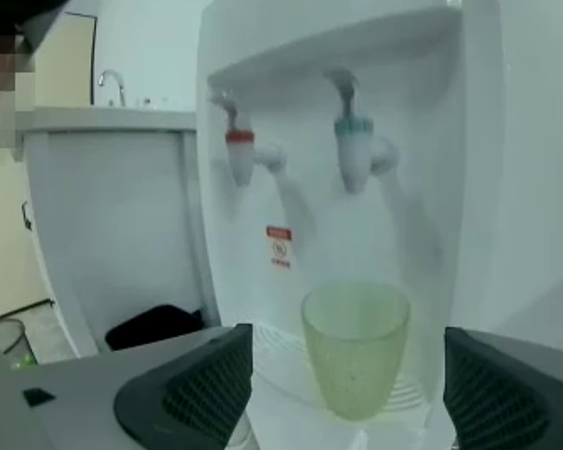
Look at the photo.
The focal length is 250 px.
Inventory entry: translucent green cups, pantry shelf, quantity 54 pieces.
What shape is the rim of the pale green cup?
Round
Next: depth of the red tap at pixel column 240, row 150 minus depth of the blue tap at pixel column 353, row 144. Answer in inches.
roughly 2.7 inches
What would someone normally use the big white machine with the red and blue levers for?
Dispensing drinking water
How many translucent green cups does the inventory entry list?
The inventory entry lists 54 pieces.
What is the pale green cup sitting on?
The cup is sitting on the drip tray of the white dispenser.
